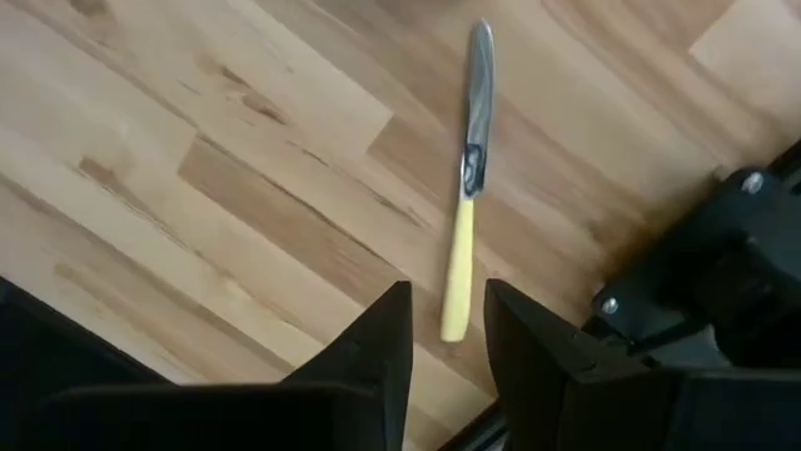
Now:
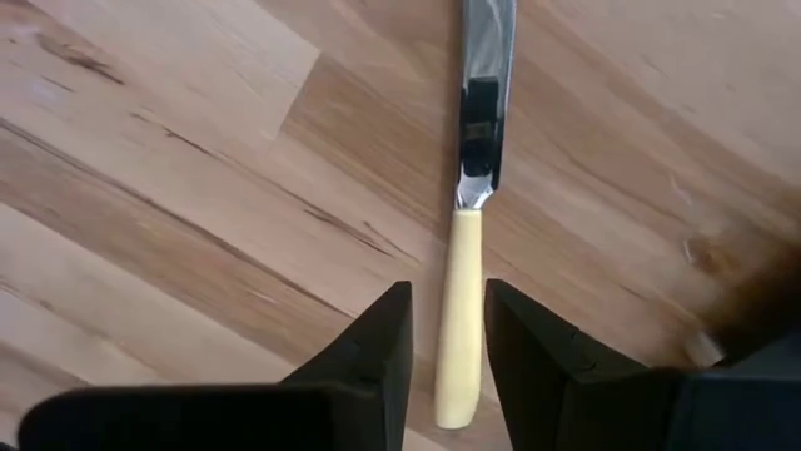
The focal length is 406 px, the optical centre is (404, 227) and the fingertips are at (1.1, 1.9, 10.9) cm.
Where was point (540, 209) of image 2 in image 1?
[505, 201]
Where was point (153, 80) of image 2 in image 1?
[302, 123]
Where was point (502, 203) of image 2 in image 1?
[485, 196]
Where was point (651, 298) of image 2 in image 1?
[569, 258]
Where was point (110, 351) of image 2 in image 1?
[232, 287]
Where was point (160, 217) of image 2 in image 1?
[285, 197]
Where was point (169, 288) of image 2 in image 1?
[282, 245]
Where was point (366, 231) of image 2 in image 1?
[407, 211]
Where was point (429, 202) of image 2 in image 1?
[444, 195]
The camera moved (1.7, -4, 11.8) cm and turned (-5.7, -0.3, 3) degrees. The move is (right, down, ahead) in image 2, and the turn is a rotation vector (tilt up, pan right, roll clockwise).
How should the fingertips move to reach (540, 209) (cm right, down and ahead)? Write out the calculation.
Same point in image 1: (505, 201)
Lens distortion: small
Corrected for the turn = (505, 201) rotated by (5.7, 0.3, -3) degrees = (506, 155)
Disparity in y = 155 - 209 = -54 px
Pixels from centre = 155 - 227 = -72 px
Depth = (focal length * move down - pixels from centre * move ahead) / disparity = (406 * (-4) - (-72) * 11.8) / (-54) = (-1624 - (-849.6)) / (-54) = -774.4 / (-54) = 14.3 cm
Right of the camera = (x - centre x) * depth / focal length = (540 - 404) * 14.3 / 406 = 4.8 cm
Down from the camera = (y - centre y) * depth / focal length = (209 - 227) * 14.3 / 406 = -0.6 cm
Offset = (right, down, depth) - fingertips = (4.8, -0.6, 14.3) - (1.1, 1.9, 10.9) = (3.7, -2.5, 3.4) cm
Between the fingers? no
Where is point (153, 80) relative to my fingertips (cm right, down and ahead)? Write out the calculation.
Same point in image 1: (302, 123)
Lens distortion: small
Corrected for the turn = (302, 123) rotated by (5.7, 0.3, -3) degrees = (295, 85)
Disparity in x = 295 - 153 = 142 px
Pixels from centre = 295 - 404 = -109 px
Depth = (focal length * move right - pixels from centre * move ahead) / disparity = (406 * 1.7 - (-109) * 11.8) / 142 = (690.2 - (-1286.2)) / 142 = 1976.4 / 142 = 13.9 cm
Right of the camera = (x - centre x) * depth / focal length = (153 - 404) * 13.9 / 406 = -8.6 cm
Down from the camera = (y - centre y) * depth / focal length = (80 - 227) * 13.9 / 406 = -5.0 cm
Offset = (right, down, depth) - fingertips = (-8.6, -5.0, 13.9) - (1.1, 1.9, 10.9) = (-9.7, -6.9, 3.0) cm
Between the fingers? no
